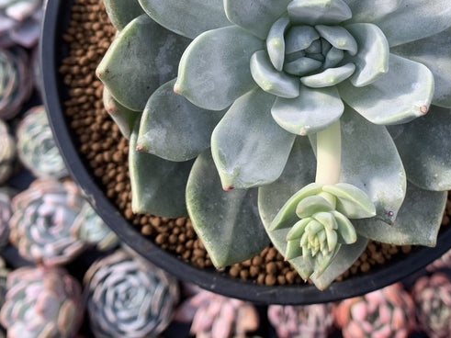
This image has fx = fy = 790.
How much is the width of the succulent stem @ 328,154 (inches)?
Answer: 0.3
